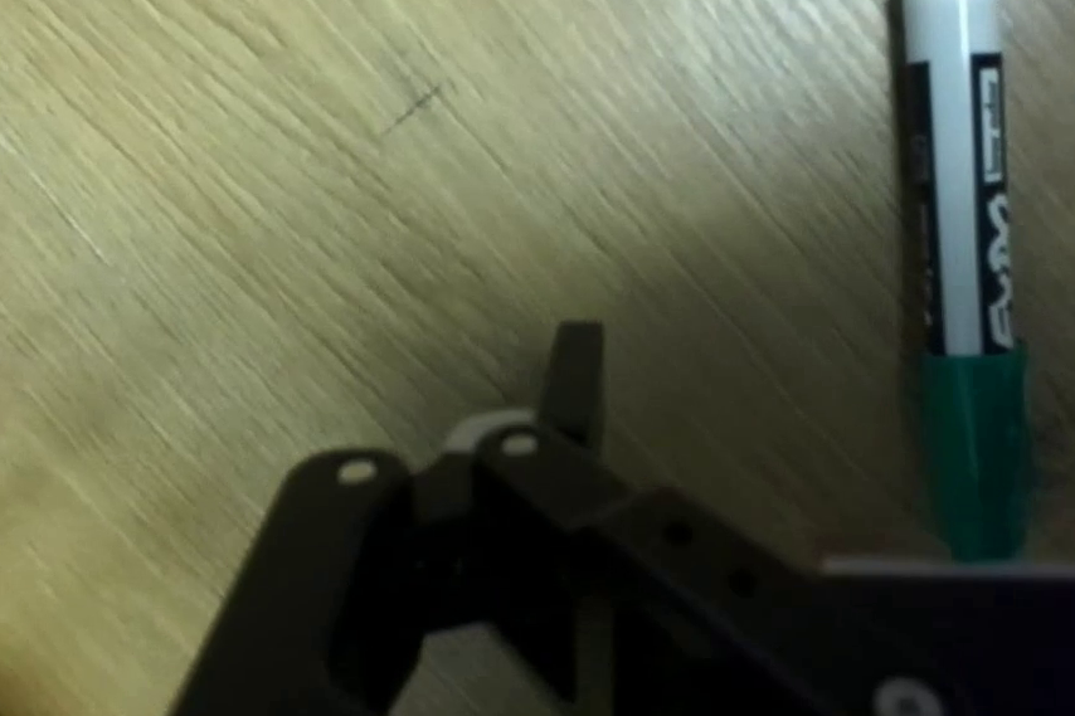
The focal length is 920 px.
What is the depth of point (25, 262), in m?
0.22
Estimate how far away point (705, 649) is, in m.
0.08
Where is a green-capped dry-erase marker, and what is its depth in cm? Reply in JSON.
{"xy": [967, 237], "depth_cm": 18.9}
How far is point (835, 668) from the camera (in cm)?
7.2
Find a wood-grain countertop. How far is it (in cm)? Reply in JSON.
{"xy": [348, 174], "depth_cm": 20.8}
